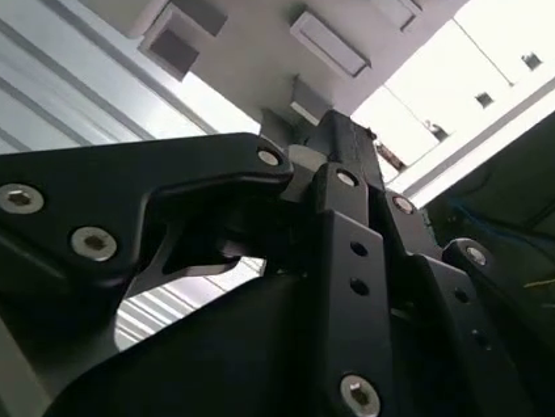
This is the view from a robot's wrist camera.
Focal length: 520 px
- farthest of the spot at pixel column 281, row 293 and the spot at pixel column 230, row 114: The spot at pixel column 230, row 114.
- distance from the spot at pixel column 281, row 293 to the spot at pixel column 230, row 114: 12.1 inches.
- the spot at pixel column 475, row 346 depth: 3.3 inches.
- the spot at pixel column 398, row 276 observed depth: 4.3 inches.
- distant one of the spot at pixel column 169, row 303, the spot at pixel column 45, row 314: The spot at pixel column 169, row 303.
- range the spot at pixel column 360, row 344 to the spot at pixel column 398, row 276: 1.5 inches.
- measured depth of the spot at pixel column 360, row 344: 2.9 inches.
